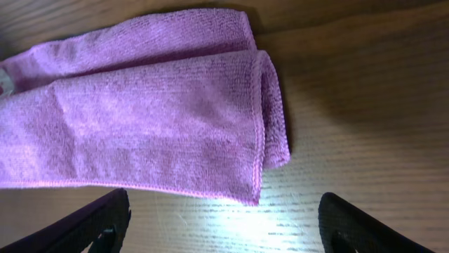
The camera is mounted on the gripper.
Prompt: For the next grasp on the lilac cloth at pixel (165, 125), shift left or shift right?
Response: Left.

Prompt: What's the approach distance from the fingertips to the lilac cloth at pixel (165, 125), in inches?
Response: 2.4 inches.

